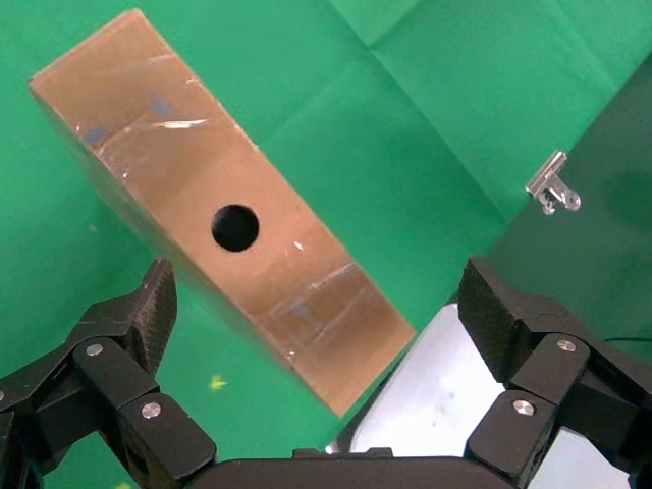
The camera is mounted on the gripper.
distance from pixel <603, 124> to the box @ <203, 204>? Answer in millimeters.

Approx. 687 mm

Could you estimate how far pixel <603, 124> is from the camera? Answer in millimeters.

Approx. 674 mm

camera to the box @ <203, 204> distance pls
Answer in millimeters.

Approx. 177 mm

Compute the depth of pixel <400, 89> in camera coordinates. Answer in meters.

Approx. 0.502 m

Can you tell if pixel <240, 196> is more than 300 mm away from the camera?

No

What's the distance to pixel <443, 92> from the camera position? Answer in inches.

Approx. 20.8 in

